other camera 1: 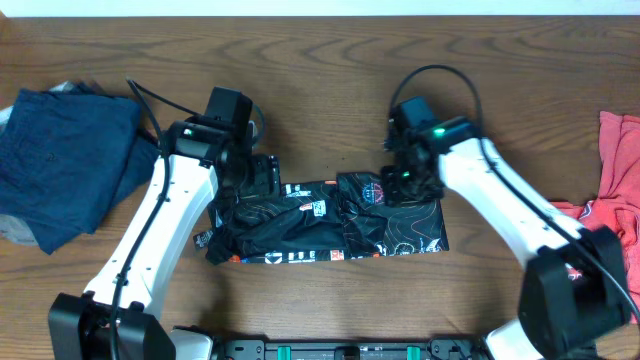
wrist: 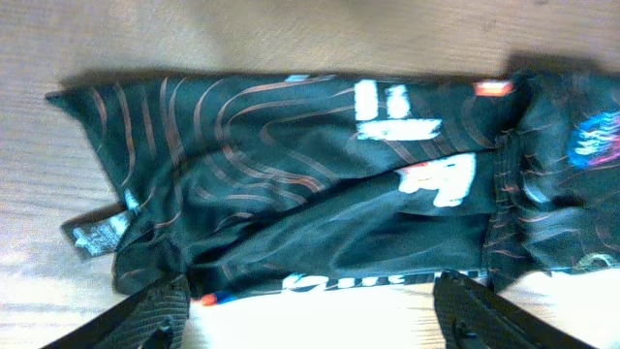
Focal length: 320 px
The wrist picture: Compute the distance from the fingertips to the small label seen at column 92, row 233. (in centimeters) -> ~18.5 cm
